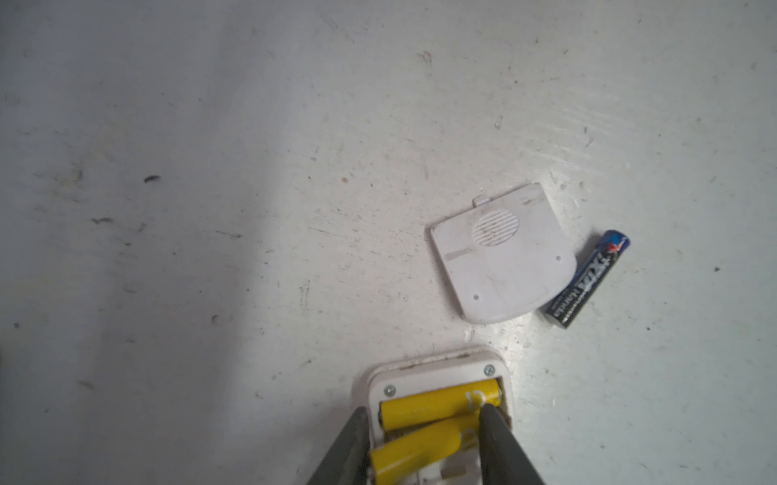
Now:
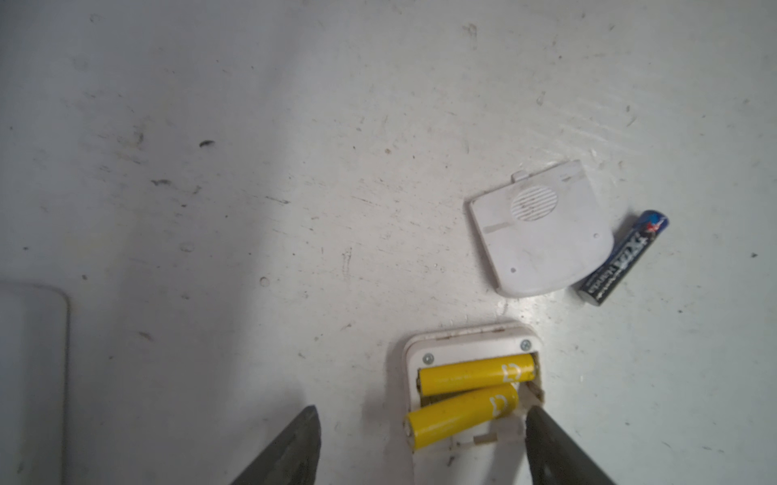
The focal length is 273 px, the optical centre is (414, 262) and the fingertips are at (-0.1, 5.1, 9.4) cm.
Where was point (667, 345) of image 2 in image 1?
[638, 364]
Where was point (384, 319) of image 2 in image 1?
[346, 353]
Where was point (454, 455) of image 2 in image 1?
out of view
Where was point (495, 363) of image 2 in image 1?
[459, 391]
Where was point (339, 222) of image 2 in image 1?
[296, 254]
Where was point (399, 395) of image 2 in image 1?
[364, 431]
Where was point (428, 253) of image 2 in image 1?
[390, 282]
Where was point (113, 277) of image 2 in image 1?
[49, 324]
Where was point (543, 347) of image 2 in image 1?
[508, 372]
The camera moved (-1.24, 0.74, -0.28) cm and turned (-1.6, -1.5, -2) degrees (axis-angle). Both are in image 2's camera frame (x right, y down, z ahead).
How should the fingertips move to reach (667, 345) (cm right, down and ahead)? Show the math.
Match in image 1: (638, 364)
Lens distortion: small
Without the rotation = (638, 364) rotated by (1.6, 1.5, 2) degrees = (644, 365)
Parallax in x = 644 - 667 = -23 px
Pixels from centre = 644 - 414 = 230 px
Depth = (focal length * move right - pixels from centre * move ahead) / parallax = (273 * (-1.24) - 230 * (-0.28)) / (-23) = (-338.52 - (-64.4)) / (-23) = -274.12 / (-23) = 11.9 cm
Right of the camera ≈ 11.0 cm
Down from the camera ≈ 3.4 cm
Offset = (right, down, depth) - fingertips = (11.0, 3.4, 11.9) - (-0.1, 5.1, 9.4) = (11.1, -1.7, 2.5) cm
Is that point where the fingertips would close? no
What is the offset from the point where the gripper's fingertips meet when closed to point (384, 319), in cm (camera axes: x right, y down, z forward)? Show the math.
Match in image 1: (346, 353)
Lens distortion: small
Without the rotation = (346, 353) rotated by (1.6, 1.5, 2) degrees = (351, 342)
Parallax in x = 351 - 384 = -33 px
Pixels from centre = 351 - 414 = -63 px
Depth = (focal length * move right - pixels from centre * move ahead) / parallax = (273 * (-1.24) - (-63) * (-0.28)) / (-33) = (-338.52 - 17.64) / (-33) = -356.16 / (-33) = 10.8 cm
Right of the camera ≈ -1.2 cm
Down from the camera ≈ 2.1 cm
Offset = (right, down, depth) - fingertips = (-1.2, 2.1, 10.8) - (-0.1, 5.1, 9.4) = (-1.1, -3.0, 1.4) cm
Is that point where the fingertips would close? no
